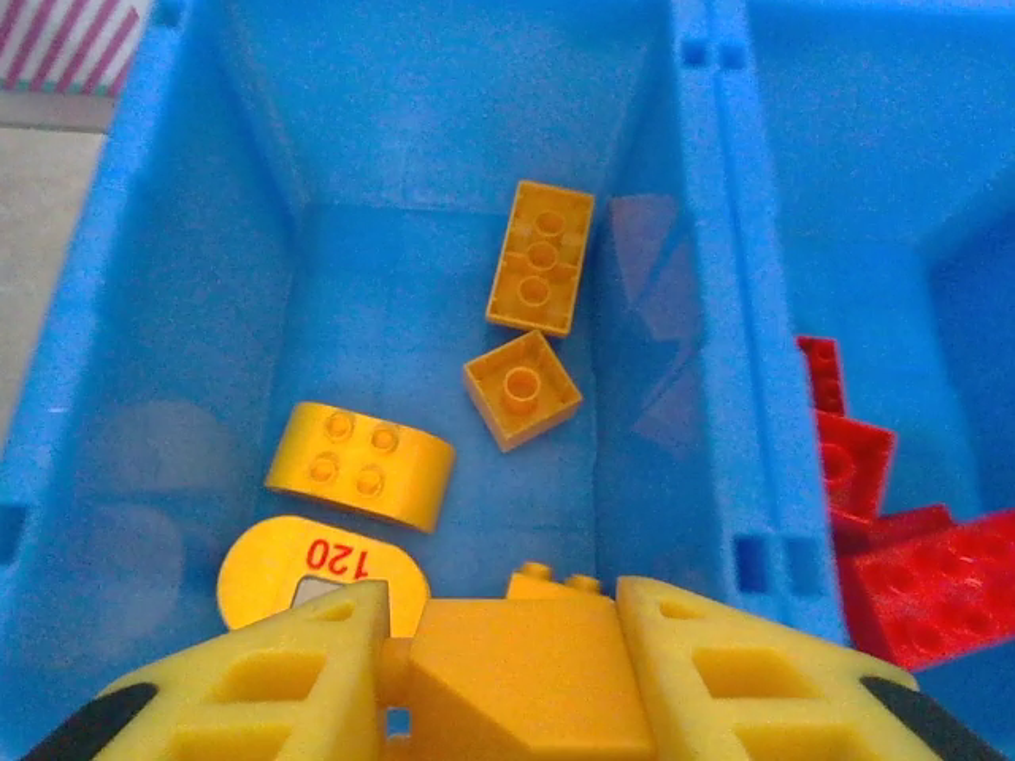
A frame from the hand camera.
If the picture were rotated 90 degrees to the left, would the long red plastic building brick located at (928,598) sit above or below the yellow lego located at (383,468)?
above
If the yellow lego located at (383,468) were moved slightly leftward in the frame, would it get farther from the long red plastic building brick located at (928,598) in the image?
yes
